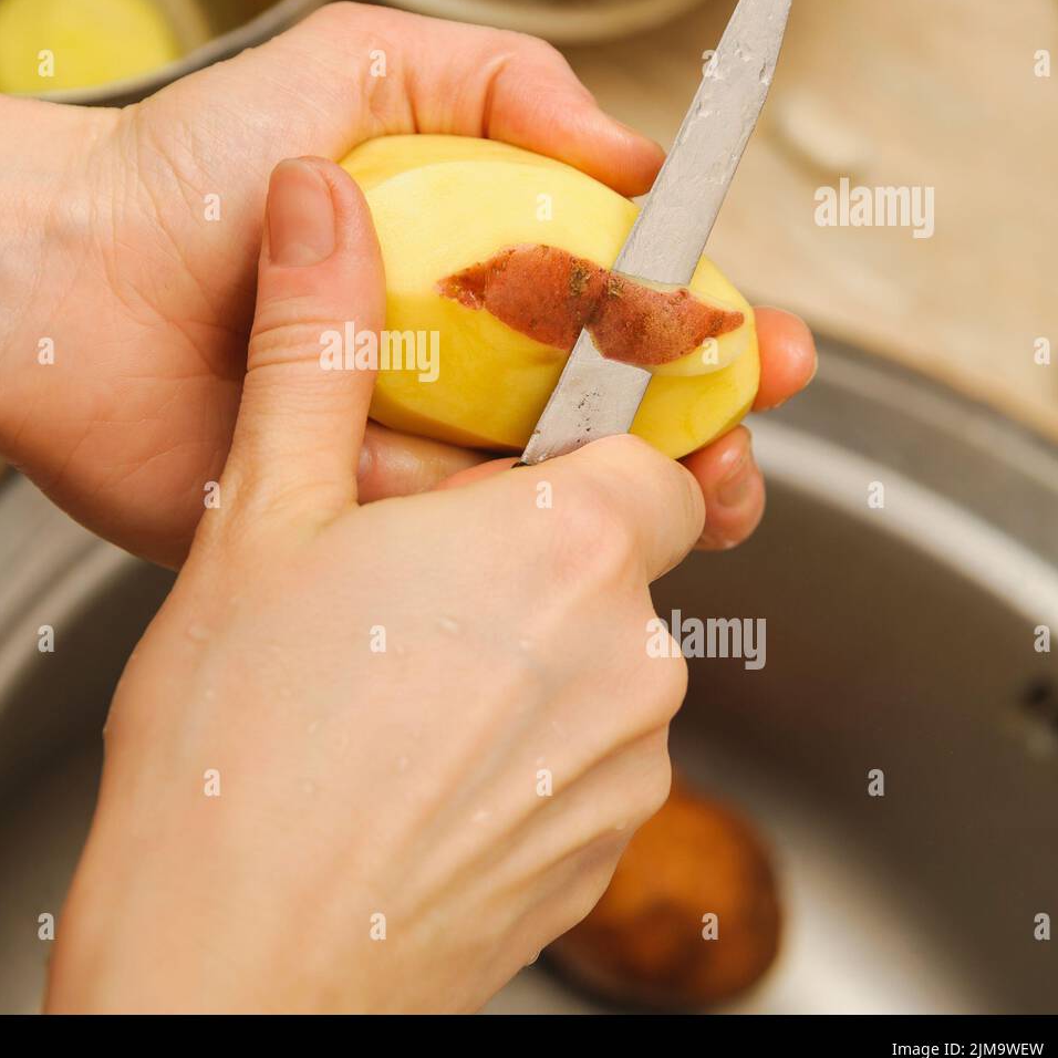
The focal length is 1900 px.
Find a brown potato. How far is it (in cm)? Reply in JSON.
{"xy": [681, 911], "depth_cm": 49.9}
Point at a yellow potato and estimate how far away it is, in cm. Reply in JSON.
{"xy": [499, 356], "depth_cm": 39.0}
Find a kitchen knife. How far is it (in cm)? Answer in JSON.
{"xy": [686, 187], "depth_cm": 38.4}
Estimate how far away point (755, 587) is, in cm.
53.3
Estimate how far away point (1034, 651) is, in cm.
49.5
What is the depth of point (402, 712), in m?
0.330
